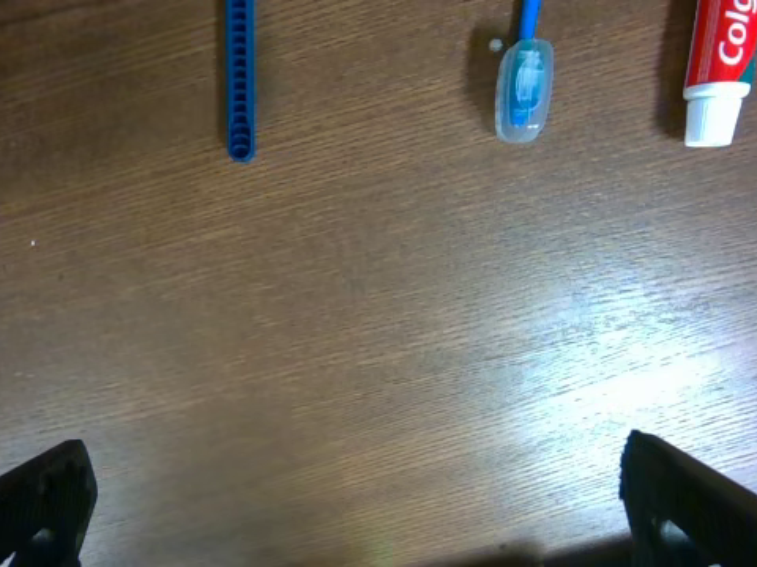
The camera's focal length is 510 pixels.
What direction, left or right, puts the gripper in line with the red-and-white toothpaste tube near (715,52)?
Answer: The answer is right.
What direction, left or right, puts the gripper in line with the blue comb near (238,147)?
Answer: The answer is left.
Give the along-axis distance from the fingertip plane to the blue comb near (238,147).
Answer: 14.9 cm more.
